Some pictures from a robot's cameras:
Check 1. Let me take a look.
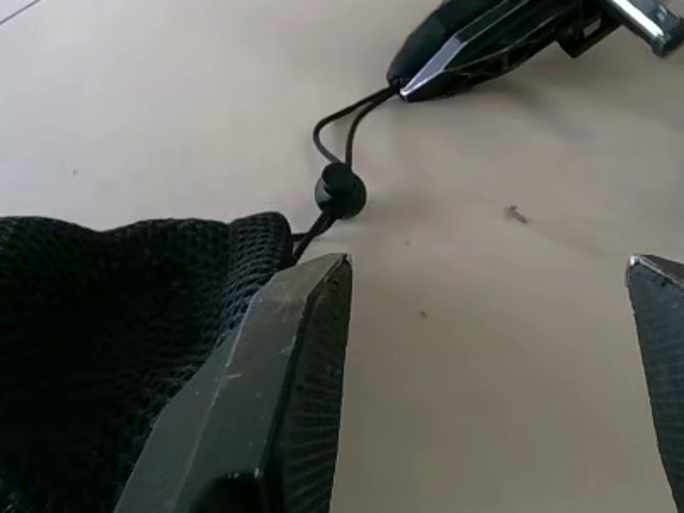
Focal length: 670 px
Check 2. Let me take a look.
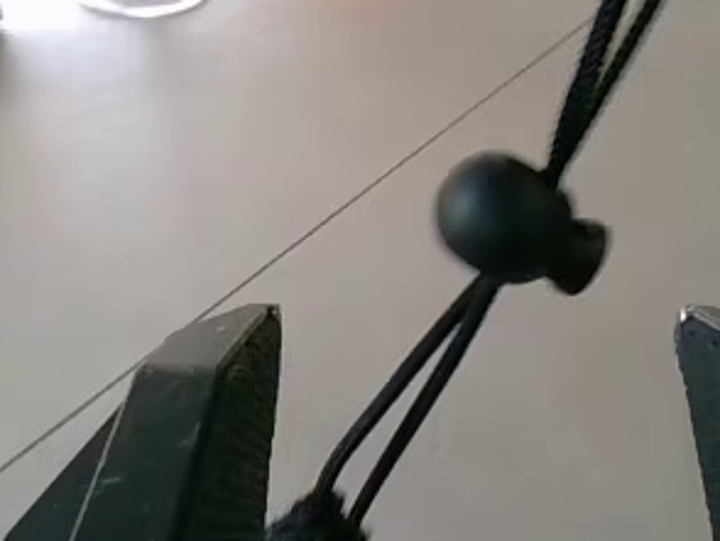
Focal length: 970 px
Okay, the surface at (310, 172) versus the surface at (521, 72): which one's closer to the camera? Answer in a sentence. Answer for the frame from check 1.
Out of the surface at (310, 172) and the surface at (521, 72), closest to the camera is the surface at (310, 172).
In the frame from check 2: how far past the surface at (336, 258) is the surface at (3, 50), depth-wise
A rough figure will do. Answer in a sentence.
The surface at (3, 50) is farther from the camera than the surface at (336, 258) by 118 mm.
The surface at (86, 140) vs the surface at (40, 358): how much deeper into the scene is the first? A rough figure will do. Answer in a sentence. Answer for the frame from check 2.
The range offset of the surface at (86, 140) beyond the surface at (40, 358) is 101 mm.
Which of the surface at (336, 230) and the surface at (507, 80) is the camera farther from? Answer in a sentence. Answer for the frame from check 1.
Depth comparison of the surface at (336, 230) and the surface at (507, 80): the farther is the surface at (507, 80).
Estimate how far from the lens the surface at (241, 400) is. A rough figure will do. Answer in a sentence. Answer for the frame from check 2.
Relative to the camera, the surface at (241, 400) sits at a depth of 83 mm.
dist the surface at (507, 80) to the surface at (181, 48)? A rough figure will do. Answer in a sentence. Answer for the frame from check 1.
From the surface at (507, 80) to the surface at (181, 48) it is 119 mm.
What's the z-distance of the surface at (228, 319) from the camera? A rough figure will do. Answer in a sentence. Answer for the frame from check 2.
The depth at the surface at (228, 319) is 96 mm.
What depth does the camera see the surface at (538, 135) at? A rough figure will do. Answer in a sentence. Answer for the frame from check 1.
Along the camera's viewing axis, the surface at (538, 135) is 229 mm out.
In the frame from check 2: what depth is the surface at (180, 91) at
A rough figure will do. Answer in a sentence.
Along the camera's viewing axis, the surface at (180, 91) is 398 mm out.
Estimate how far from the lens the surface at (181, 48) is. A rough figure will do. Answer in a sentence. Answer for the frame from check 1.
The z-distance from the camera to the surface at (181, 48) is 244 mm.
